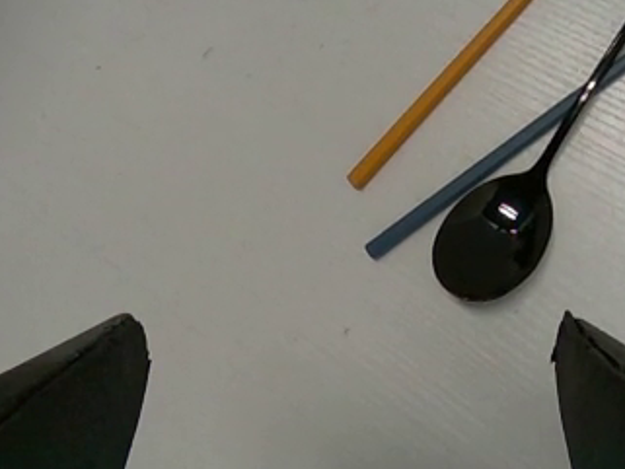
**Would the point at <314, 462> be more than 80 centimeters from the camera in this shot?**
nope

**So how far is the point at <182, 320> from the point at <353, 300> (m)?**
0.086

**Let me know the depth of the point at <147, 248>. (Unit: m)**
0.367

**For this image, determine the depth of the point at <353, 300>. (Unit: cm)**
31.8

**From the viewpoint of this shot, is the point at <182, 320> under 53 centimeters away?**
yep

